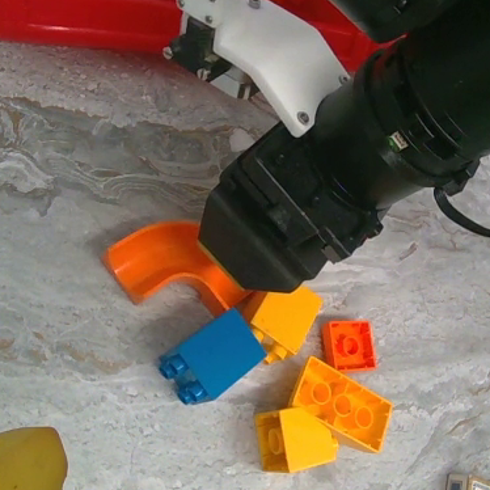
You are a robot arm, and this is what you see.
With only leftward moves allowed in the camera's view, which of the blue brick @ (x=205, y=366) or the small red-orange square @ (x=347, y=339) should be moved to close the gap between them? the small red-orange square
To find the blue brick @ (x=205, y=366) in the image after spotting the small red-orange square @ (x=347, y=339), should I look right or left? left
